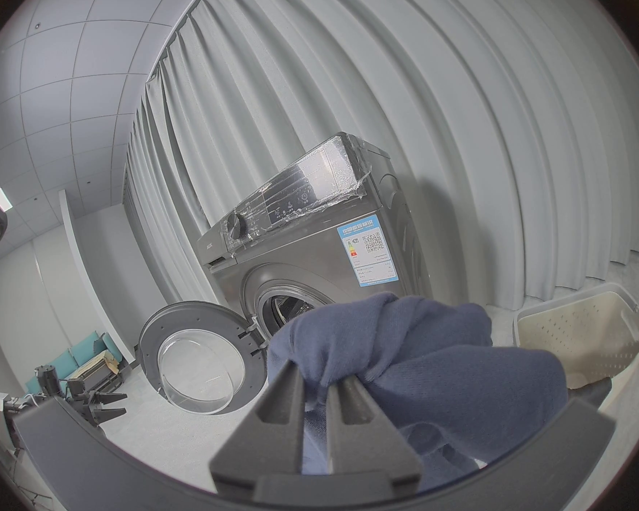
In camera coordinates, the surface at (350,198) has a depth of 27.1 centimetres.
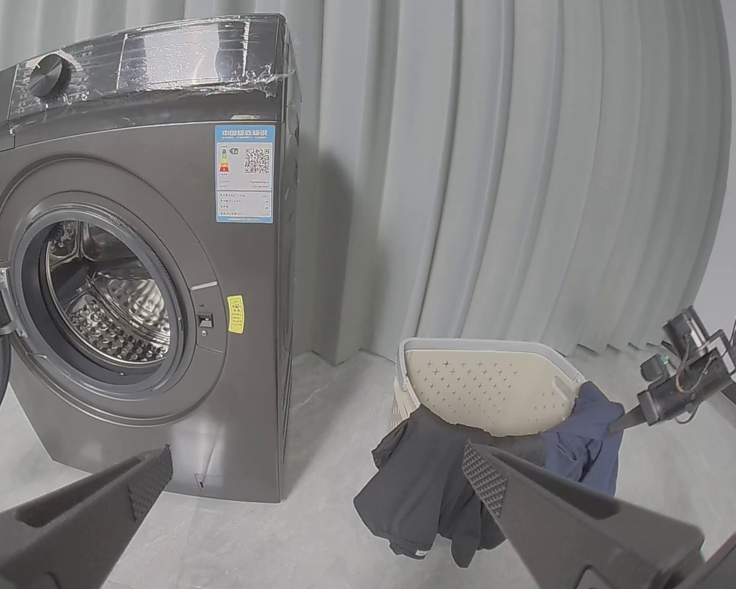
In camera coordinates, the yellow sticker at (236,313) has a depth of 38.2 centimetres.
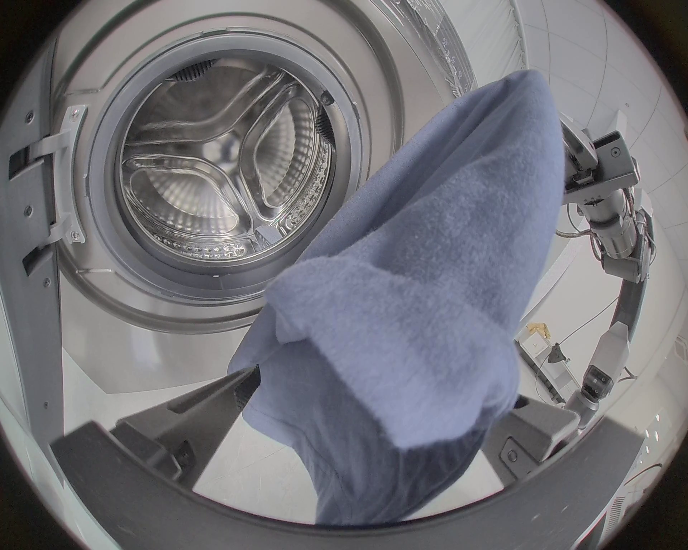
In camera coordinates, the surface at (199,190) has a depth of 35.7 centimetres.
